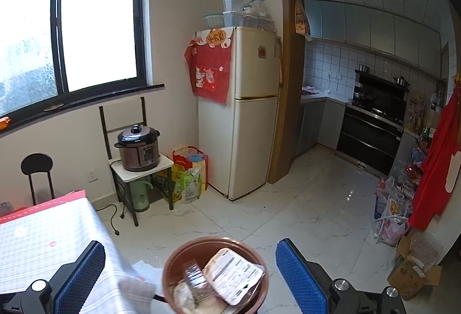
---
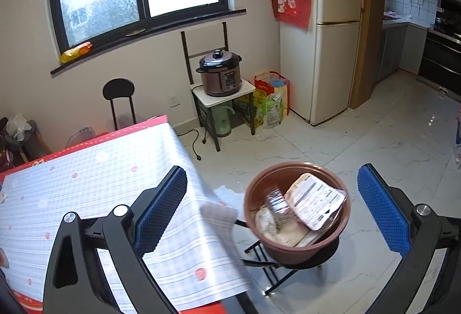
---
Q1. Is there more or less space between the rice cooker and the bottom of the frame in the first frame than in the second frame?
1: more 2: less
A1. 2: less

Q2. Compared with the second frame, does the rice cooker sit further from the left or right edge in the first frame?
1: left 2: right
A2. 2: right

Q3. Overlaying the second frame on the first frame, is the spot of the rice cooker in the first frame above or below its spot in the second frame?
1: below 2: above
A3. 1: below

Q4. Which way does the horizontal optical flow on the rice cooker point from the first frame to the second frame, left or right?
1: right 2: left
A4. 1: right

